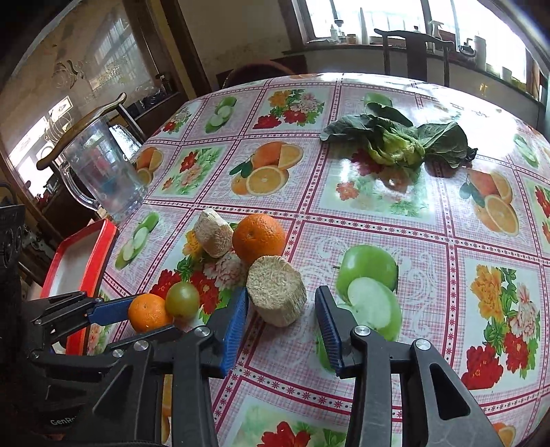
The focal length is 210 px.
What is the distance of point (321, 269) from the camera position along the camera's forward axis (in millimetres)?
141

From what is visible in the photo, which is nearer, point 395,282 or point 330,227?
point 395,282

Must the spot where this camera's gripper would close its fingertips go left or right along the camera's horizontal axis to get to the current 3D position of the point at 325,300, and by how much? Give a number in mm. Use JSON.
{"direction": "right", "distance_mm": 22}

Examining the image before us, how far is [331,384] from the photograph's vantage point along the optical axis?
0.094 m

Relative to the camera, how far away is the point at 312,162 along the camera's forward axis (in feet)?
0.686

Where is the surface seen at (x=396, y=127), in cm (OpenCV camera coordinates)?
(12.8, -12.0, 18.6)

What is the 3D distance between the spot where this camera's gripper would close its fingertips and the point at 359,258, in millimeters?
58

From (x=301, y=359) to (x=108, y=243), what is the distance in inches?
10.43

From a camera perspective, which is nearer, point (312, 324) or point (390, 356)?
point (390, 356)

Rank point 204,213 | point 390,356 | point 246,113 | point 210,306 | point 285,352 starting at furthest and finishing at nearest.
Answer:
point 246,113 > point 204,213 > point 210,306 > point 285,352 > point 390,356

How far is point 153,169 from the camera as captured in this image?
0.306 meters

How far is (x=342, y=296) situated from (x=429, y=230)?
86 mm

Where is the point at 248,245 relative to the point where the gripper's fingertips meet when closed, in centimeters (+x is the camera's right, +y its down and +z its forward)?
(-2.1, -3.1, 0.6)

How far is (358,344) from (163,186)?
310 mm

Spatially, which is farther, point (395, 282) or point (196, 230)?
point (196, 230)

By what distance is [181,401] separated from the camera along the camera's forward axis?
0.136 ft

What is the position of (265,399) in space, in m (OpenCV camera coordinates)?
(-0.008, 0.094, 0.096)

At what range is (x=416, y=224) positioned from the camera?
13.9cm

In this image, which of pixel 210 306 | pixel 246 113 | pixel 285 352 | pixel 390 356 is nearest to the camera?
pixel 390 356

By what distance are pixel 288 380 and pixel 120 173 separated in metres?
0.312

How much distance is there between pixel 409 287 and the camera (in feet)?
0.378

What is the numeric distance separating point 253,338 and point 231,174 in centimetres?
18.1

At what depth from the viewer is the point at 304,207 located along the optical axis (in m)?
0.178

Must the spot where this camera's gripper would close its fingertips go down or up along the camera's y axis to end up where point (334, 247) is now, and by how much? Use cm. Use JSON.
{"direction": "up", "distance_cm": 2.9}

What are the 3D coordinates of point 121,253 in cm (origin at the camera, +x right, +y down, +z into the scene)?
(-19.8, 2.1, 20.9)

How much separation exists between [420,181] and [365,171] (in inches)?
2.17

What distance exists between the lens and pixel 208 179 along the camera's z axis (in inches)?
9.61
